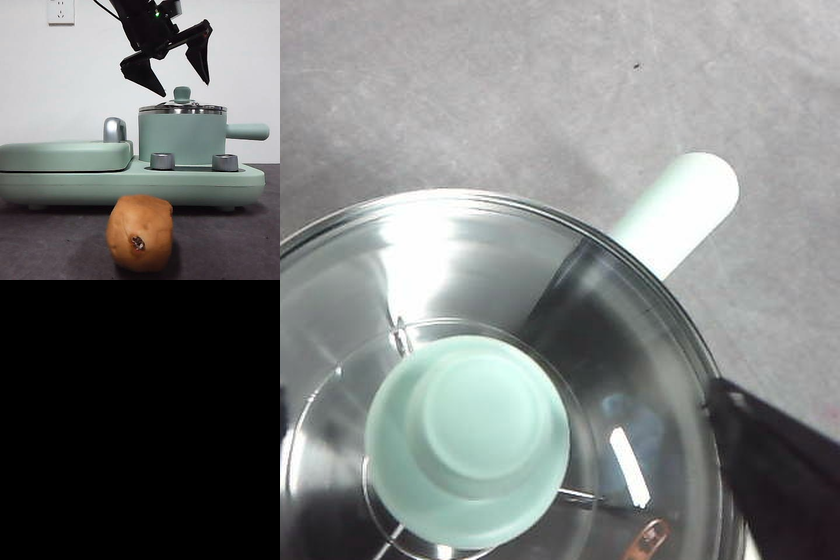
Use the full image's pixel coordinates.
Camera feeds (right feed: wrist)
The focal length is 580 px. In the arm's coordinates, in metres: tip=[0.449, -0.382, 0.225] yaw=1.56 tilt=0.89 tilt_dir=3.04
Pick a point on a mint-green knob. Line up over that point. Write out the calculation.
Mint-green knob: at (467, 439)
Spot straight below the gripper: (503, 399)
Gap right in the image ≈ -0.007 m
Gap up in the image ≈ -0.008 m
Image right, in the arm's axes = (cos(yaw), sin(yaw)) = (cos(1.56), sin(1.56)) = (0.011, 1.000)
Image up, in the arm's axes = (-sin(yaw), cos(yaw)) = (-1.000, 0.011)
Move = gap right × image right + gap up × image up = -0.007 × (0.011, 1.000) + (-0.008) × (-1.000, 0.011) = (0.008, -0.007) m
Goal = tip + move = (0.449, -0.382) + (0.008, -0.007) = (0.457, -0.389) m
Distance to move = √(0.008² + (-0.007)²) = 0.011 m
Lined up to begin with (within 0.02 m)? 0.011 < 0.02, so yes
